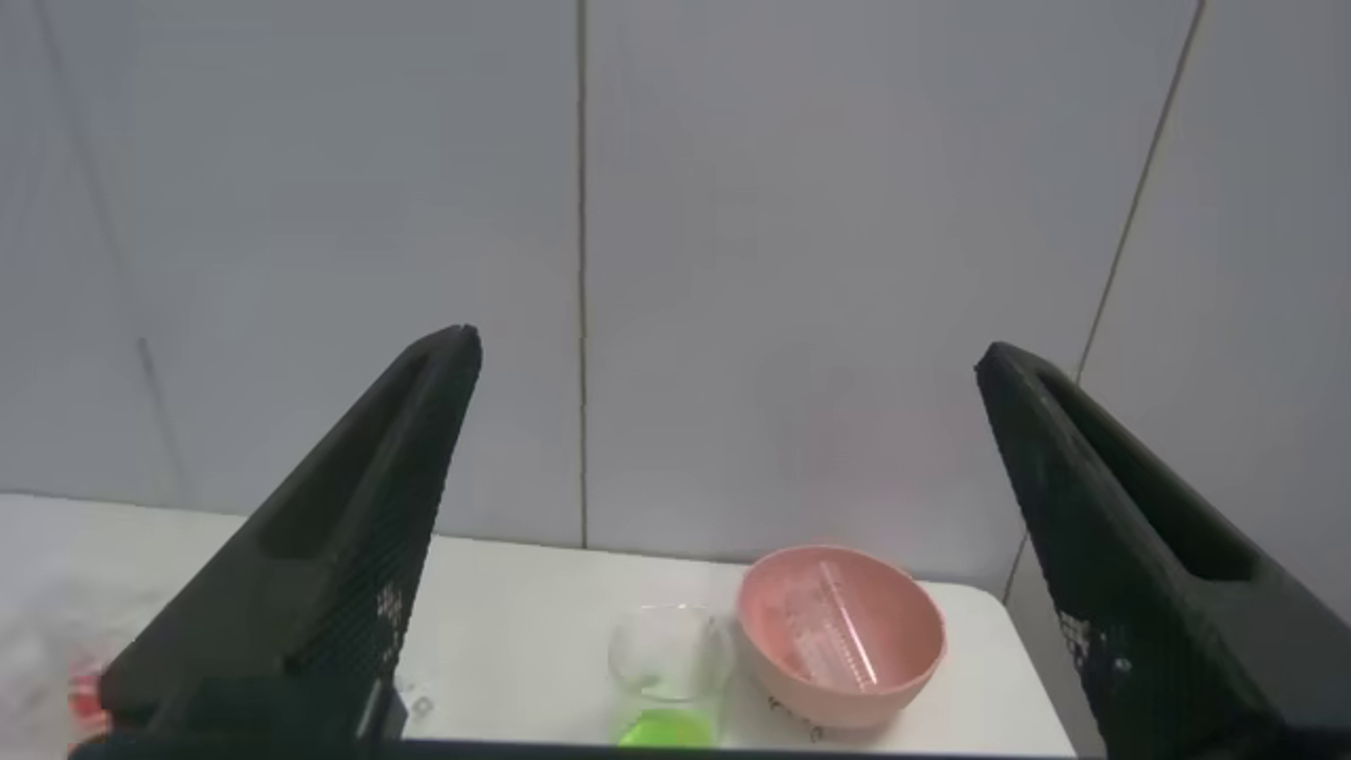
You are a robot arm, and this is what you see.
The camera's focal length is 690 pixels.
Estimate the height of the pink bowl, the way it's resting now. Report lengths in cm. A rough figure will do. about 8 cm
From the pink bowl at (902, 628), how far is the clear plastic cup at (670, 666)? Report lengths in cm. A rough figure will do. about 18 cm
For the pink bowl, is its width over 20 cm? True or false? false
